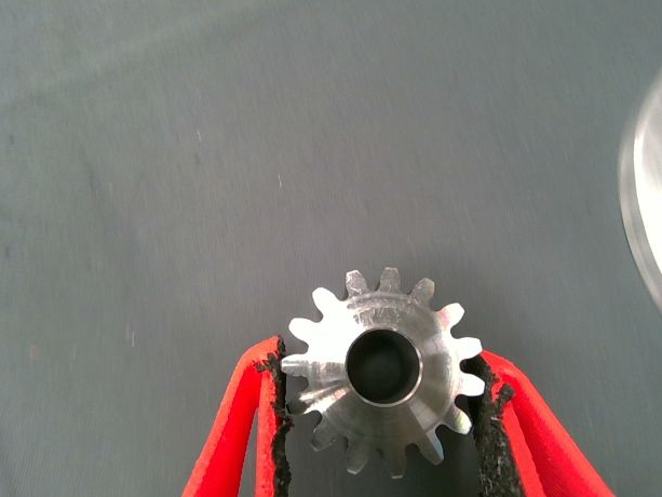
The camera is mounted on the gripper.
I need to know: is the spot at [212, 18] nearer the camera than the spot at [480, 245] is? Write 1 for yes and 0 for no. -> 0
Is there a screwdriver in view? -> No, there isn't one.
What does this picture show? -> A silver metal gear with a round hole in its middle sits between two red gripper fingers with black pads, above a dark grey surface, with part of a shiny curved object at the right edge.
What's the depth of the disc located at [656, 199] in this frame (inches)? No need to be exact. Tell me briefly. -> 4 inches, roughly.
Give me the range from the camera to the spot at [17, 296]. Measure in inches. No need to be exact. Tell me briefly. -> 4 inches from the camera.
